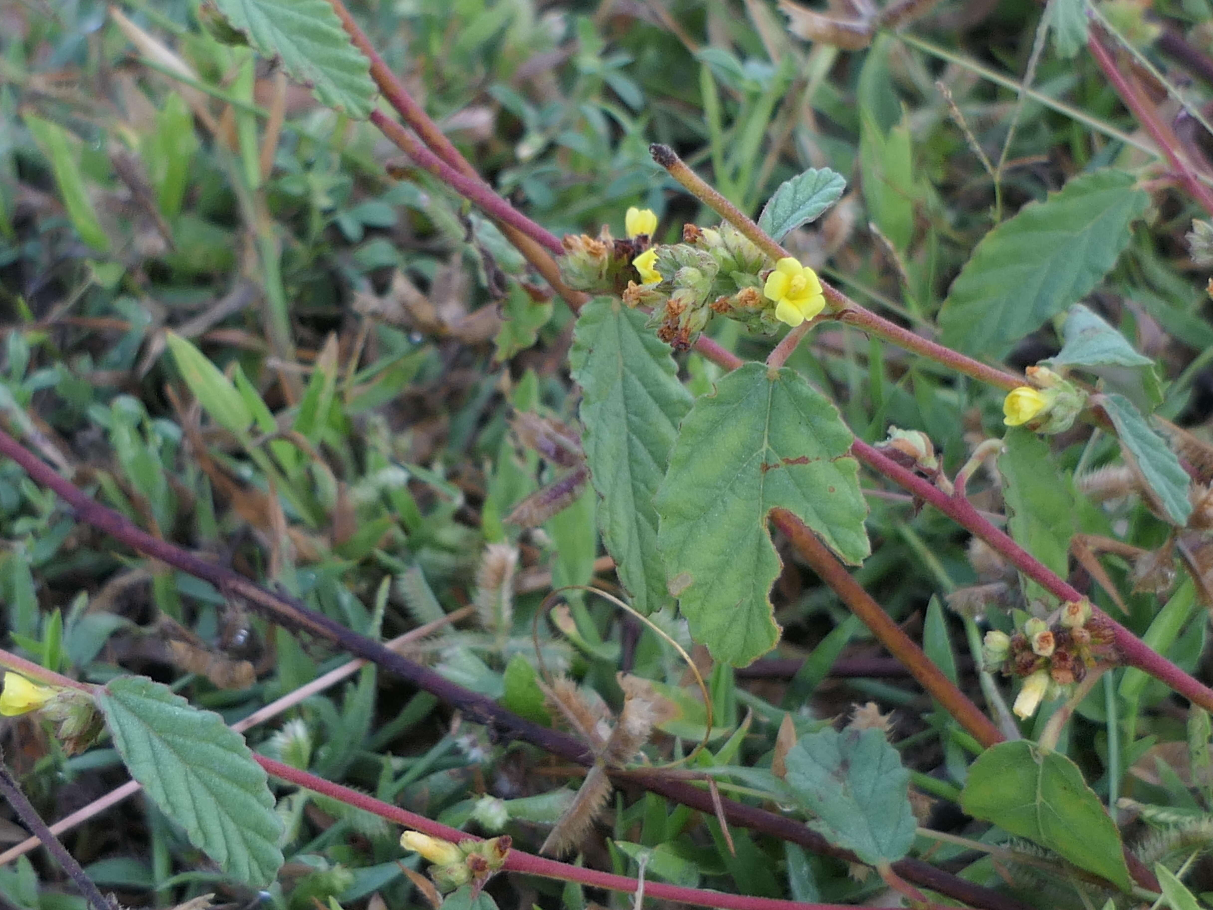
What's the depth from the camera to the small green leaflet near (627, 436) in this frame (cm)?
20.5 cm
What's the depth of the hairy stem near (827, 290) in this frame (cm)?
19.2 cm
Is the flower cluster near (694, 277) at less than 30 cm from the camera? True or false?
true
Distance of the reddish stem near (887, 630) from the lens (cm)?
23.2 cm
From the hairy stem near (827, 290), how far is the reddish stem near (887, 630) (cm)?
6.3 cm
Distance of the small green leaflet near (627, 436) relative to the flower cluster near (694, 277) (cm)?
2.6 cm
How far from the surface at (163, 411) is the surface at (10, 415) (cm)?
3.0 cm
